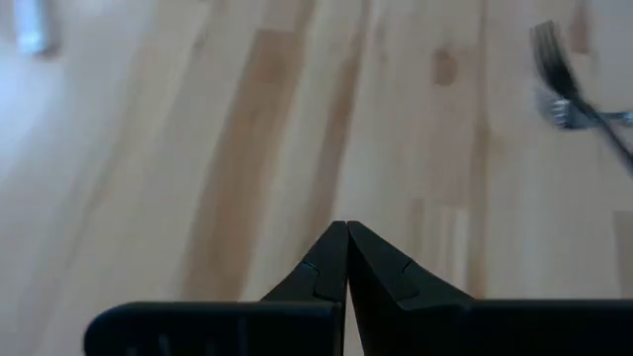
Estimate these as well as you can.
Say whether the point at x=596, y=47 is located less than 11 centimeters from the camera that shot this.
No
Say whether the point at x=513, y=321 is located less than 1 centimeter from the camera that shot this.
No
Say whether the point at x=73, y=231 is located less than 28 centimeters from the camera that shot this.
Yes
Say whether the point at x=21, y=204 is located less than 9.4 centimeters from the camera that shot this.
No
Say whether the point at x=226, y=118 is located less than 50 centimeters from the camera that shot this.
Yes
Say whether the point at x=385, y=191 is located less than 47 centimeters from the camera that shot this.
Yes
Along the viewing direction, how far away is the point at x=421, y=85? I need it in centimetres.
Roughly 24.2 centimeters
